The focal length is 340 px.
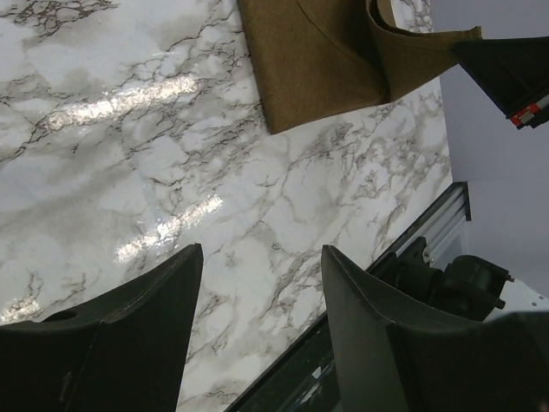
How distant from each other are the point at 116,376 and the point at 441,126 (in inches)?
27.65

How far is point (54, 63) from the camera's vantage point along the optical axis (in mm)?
233

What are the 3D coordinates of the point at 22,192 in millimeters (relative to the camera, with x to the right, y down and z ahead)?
(-168, -9, 225)

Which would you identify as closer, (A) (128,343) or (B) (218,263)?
(A) (128,343)

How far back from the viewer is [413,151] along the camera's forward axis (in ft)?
1.894

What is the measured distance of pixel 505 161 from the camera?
0.651 meters

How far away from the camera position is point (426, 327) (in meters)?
0.062

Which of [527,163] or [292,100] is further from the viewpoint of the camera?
[527,163]

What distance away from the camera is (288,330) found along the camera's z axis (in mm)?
401

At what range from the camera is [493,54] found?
11.64 inches

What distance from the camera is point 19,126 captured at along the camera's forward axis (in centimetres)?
22.2

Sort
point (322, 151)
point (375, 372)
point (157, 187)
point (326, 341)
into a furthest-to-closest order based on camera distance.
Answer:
point (326, 341) → point (322, 151) → point (157, 187) → point (375, 372)

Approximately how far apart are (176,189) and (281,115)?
130 millimetres

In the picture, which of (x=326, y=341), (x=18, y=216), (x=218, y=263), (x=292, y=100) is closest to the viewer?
(x=18, y=216)

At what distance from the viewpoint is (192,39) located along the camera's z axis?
0.981ft

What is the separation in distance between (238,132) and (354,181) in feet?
0.661

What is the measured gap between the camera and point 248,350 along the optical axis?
0.363m

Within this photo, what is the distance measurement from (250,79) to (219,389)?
31.6cm

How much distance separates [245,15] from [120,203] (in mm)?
210

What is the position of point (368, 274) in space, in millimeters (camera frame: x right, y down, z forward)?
(30, 22, 107)

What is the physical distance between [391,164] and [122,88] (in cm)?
40.7

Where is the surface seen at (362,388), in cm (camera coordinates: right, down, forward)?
(2.1, 4.4, 8.0)

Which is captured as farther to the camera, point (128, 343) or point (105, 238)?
point (105, 238)
